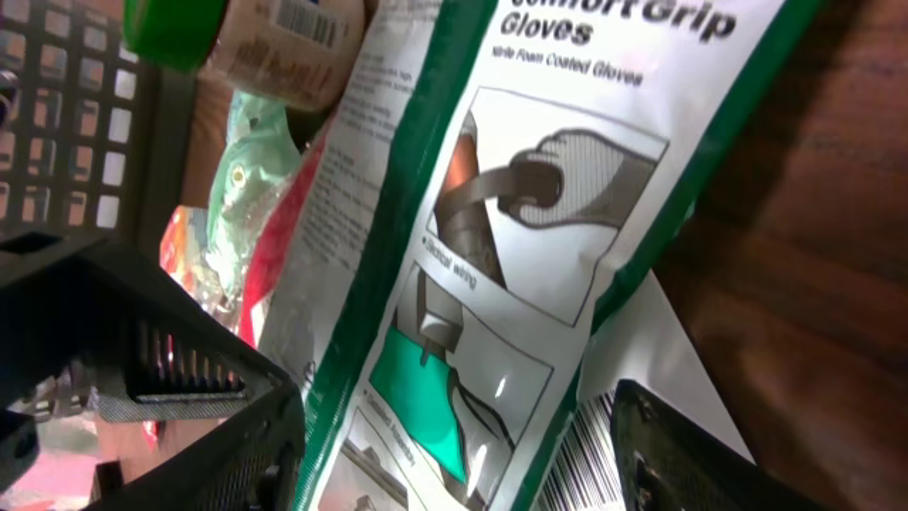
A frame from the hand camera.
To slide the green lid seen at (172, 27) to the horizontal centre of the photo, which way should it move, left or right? right
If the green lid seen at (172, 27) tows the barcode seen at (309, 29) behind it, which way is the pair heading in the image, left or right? left
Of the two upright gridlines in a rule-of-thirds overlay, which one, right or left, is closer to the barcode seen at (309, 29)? left
